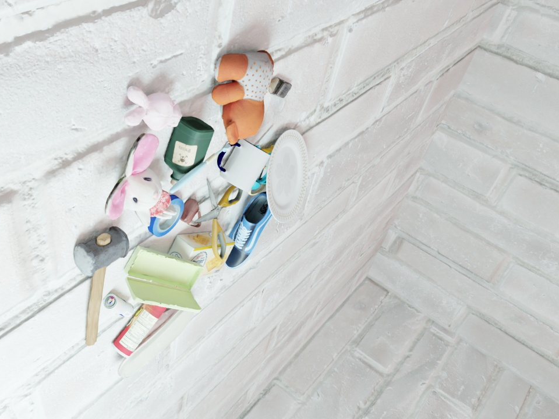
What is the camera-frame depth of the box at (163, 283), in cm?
115.9
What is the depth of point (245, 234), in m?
1.363
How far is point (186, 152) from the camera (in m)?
0.976
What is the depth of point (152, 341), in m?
1.345
